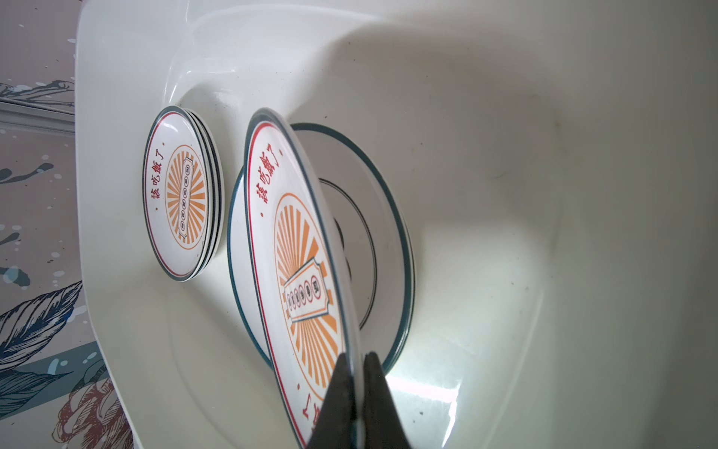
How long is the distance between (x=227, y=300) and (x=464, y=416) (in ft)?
0.828

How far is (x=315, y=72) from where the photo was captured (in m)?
0.174

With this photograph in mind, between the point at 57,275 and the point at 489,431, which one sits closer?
the point at 489,431

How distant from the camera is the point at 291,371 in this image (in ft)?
0.593

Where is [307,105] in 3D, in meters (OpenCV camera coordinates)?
(-0.038, -0.081, 0.189)

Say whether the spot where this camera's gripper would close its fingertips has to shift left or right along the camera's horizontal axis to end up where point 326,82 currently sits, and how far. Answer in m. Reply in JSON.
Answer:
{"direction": "left", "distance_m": 0.020}

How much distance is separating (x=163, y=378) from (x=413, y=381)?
0.833ft

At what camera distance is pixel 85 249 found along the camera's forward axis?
31.3 centimetres

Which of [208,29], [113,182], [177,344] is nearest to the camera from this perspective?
[208,29]

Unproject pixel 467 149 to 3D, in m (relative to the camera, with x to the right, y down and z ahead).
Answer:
(0.056, -0.034, 0.129)

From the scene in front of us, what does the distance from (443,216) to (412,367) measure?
8.9 centimetres

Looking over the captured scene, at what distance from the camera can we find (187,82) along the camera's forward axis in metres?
0.289

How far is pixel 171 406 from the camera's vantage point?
0.759ft

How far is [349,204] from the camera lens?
0.553 ft

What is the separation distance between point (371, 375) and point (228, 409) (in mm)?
234

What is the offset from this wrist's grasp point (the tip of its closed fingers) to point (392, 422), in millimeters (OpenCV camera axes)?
(10, -3, -31)

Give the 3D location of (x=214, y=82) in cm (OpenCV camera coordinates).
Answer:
(-14.7, -13.3, 25.9)

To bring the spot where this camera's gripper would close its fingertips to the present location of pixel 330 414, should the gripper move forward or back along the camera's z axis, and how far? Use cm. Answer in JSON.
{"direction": "back", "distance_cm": 2.9}

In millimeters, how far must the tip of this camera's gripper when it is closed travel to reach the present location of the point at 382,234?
73

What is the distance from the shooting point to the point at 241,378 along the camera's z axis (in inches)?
10.37

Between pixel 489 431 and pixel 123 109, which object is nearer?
pixel 489 431

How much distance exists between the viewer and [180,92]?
30.5 cm

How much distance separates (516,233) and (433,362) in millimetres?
82

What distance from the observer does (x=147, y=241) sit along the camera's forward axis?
36.0cm

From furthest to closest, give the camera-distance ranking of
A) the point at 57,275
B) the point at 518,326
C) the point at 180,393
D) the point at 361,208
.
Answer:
the point at 57,275
the point at 180,393
the point at 361,208
the point at 518,326

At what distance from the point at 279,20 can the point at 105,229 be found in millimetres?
350
